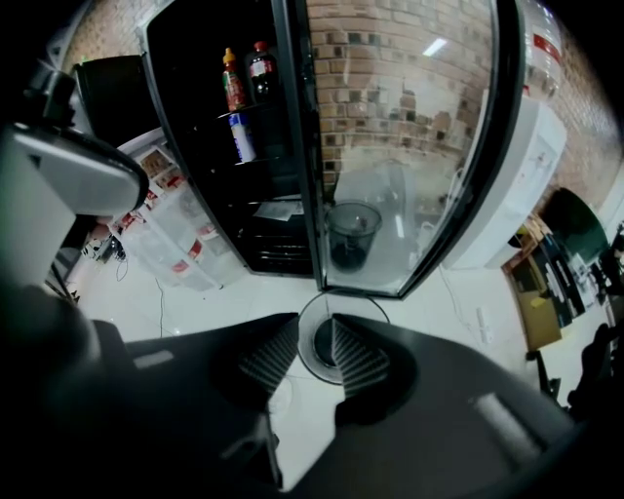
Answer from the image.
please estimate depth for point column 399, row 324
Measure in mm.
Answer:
approx. 509 mm
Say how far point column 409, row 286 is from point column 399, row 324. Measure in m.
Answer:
approx. 0.171 m
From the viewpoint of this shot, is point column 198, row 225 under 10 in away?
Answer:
no
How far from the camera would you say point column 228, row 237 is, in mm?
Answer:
approx. 522 mm
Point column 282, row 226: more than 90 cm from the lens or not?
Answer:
no
